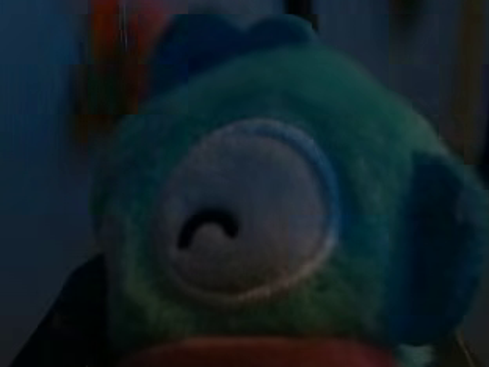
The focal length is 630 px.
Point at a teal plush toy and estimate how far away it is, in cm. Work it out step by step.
Pixel: (293, 229)
Edges: (110, 290), (474, 290)
Apparent size = 474 - 110 = 364 px
Real size ~ 4.3 cm
Distance = focal length * real size / apparent size = 630 * 4.3 / 364 = 7.4 cm
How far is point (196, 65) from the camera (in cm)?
9.2
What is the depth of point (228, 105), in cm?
8.0
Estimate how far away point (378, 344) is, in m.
0.071
